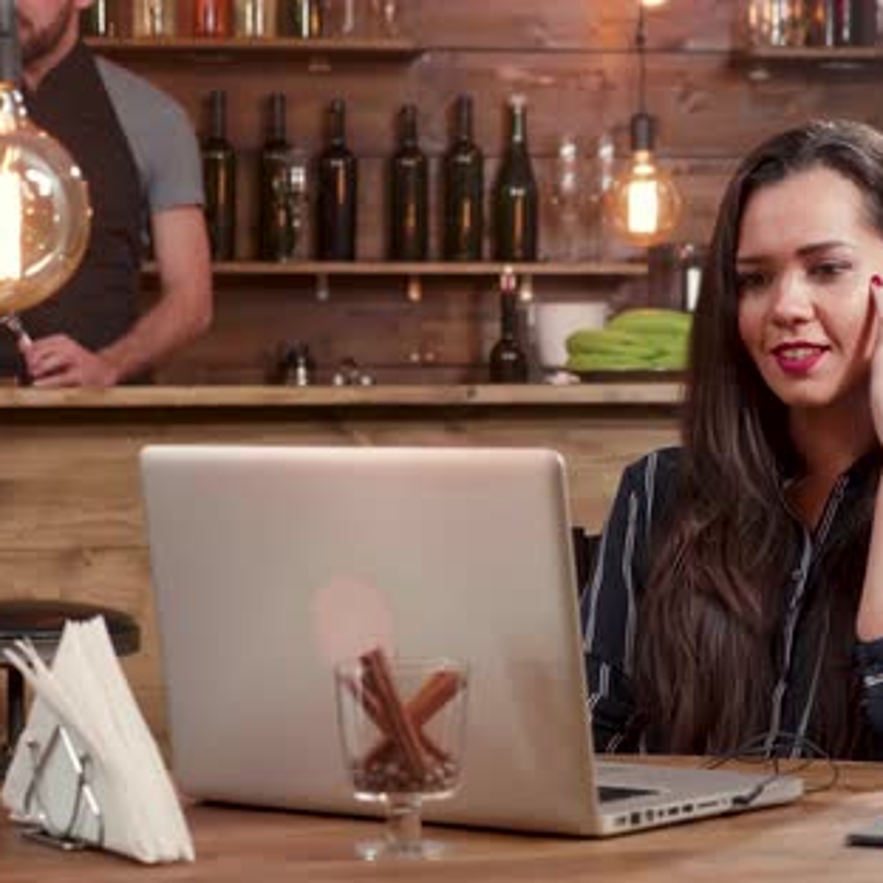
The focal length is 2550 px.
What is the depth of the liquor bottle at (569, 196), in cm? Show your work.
Opposite edges: (566, 132), (566, 260)
True size ≈ 30.8 cm
Apparent size = 260 − 132 = 128 px
Depth = focal length × true size ÷ apparent size = 2550 × 30.8 ÷ 128 = 613.6 cm
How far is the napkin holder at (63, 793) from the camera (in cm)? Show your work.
Opposite edges: (59, 724), (59, 843)
True size ≈ 7.7 cm
Apparent size = 843 − 724 = 119 px
Depth = focal length × true size ÷ apparent size = 2550 × 7.7 ÷ 119 = 165.0 cm
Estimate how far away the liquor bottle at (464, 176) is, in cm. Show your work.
Opposite edges: (462, 92), (461, 261)
True size ≈ 40.1 cm
Apparent size = √((462 − 461)² + (261 − 92)²) = 169 px
Depth = focal length × true size ÷ apparent size = 2550 × 40.1 ÷ 169 = 605.1 cm
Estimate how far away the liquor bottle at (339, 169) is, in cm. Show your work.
Opposite edges: (337, 97), (337, 261)
True size ≈ 38.7 cm
Apparent size = 261 − 97 = 164 px
Depth = focal length × true size ÷ apparent size = 2550 × 38.7 ÷ 164 = 601.7 cm
